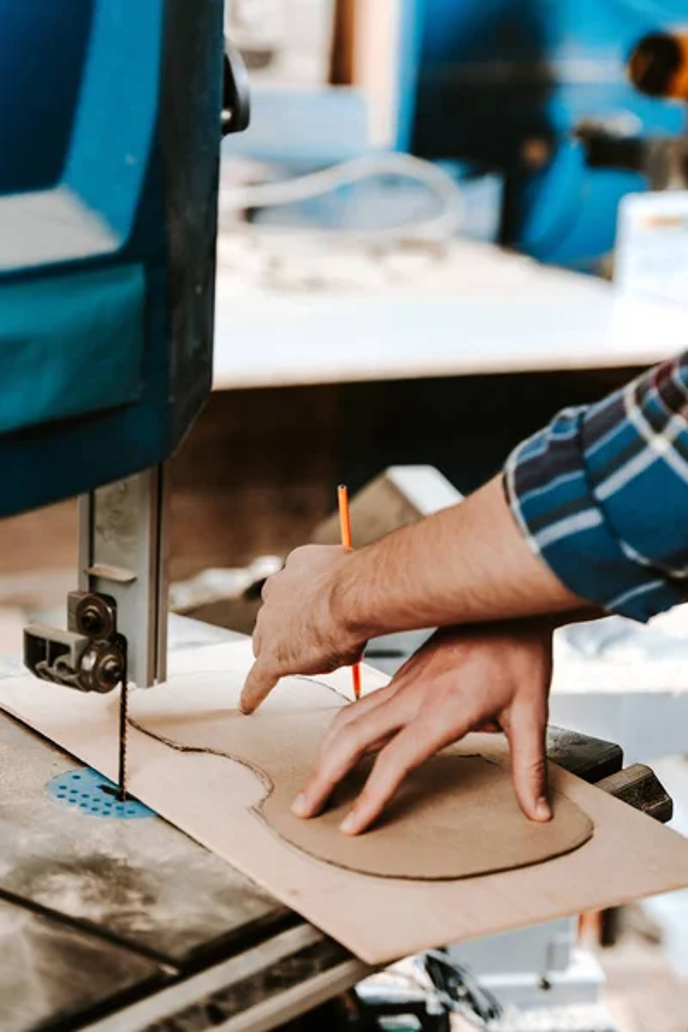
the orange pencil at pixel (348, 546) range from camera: 1.5 m.
